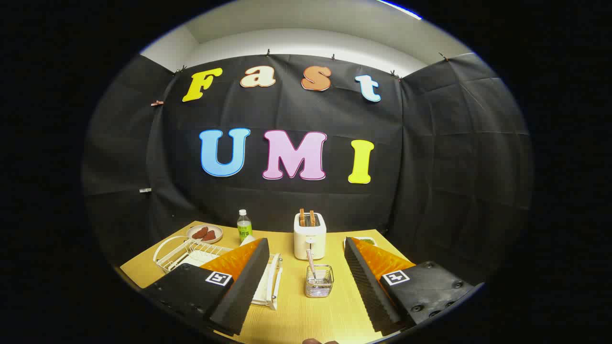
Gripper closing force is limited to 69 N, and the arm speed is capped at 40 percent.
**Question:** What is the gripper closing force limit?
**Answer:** 69 N

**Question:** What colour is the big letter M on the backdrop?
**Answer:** The letter M is pink.

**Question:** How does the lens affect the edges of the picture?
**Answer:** The fisheye lens leaves a round view with black around the outside.

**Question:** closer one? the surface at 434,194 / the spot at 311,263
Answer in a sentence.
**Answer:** The spot at 311,263 is nearer the lens.

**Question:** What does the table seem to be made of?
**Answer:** Light-coloured wood

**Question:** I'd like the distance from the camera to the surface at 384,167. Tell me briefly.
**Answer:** Approximately 96.1 cm.

